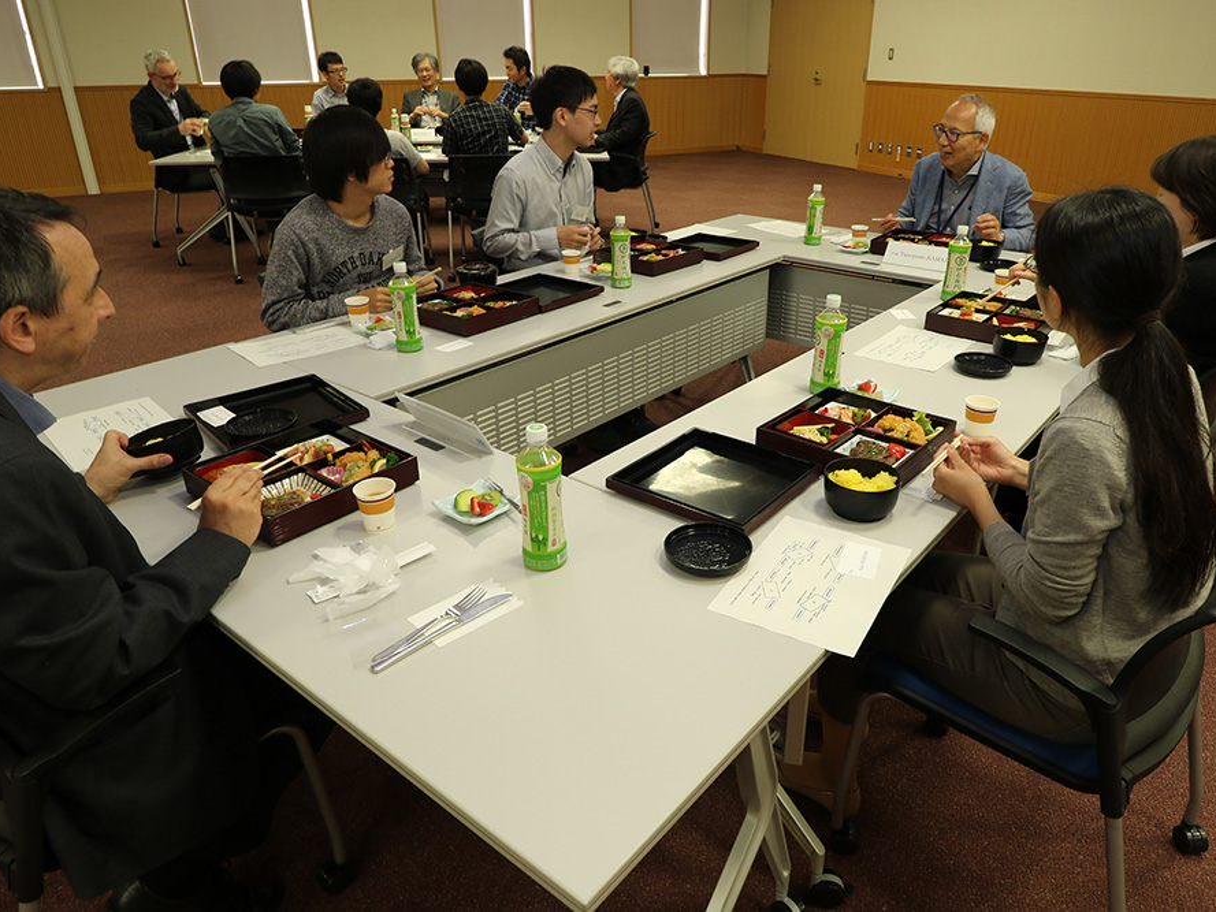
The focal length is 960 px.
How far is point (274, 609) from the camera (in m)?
1.251
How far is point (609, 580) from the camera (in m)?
1.298
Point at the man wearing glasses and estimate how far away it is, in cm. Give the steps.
Location: (547, 178)
Opposite edges: (523, 268), (575, 69)
Size in pixels = √((575 − 523)² + (268 − 69)²) = 206 px
True size ≈ 61.9 cm
Depth = focal length × true size ÷ size in pixels = 960 × 61.9 ÷ 206 = 288.5 cm
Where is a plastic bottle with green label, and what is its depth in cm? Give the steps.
Location: (542, 501)
Opposite edges: (535, 424), (546, 569)
Size in pixels = √((546 − 535)² + (569 − 424)²) = 145 px
True size ≈ 19.4 cm
Depth = focal length × true size ÷ size in pixels = 960 × 19.4 ÷ 145 = 128.4 cm
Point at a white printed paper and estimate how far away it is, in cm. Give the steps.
Location: (811, 585)
Opposite edges: (720, 591), (897, 581)
Size in pixels = √((897 − 720)² + (591 − 581)²) = 177 px
True size ≈ 23.7 cm
Depth = focal length × true size ÷ size in pixels = 960 × 23.7 ÷ 177 = 128.5 cm
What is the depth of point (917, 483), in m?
1.552
